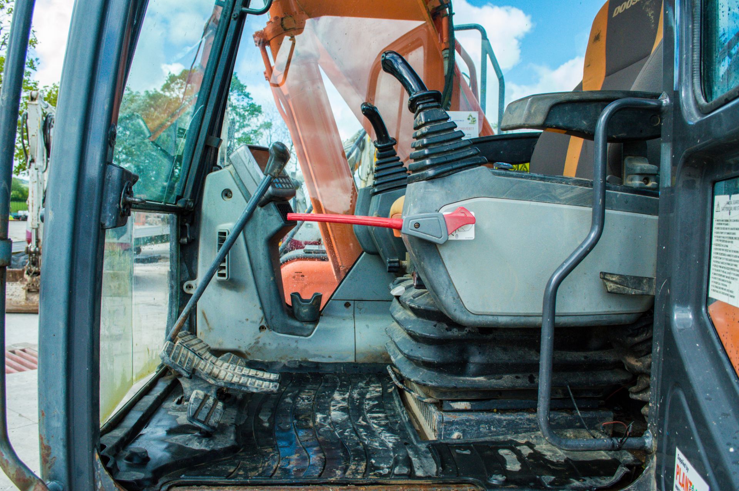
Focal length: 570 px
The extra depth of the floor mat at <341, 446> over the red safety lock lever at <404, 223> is 21.8 cm.
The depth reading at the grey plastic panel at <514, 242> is 113.8 cm.
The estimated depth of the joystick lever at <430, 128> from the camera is 118.4 cm.
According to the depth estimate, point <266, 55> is 203.6 cm from the camera.
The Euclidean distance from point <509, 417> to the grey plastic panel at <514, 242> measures 46.2 cm.
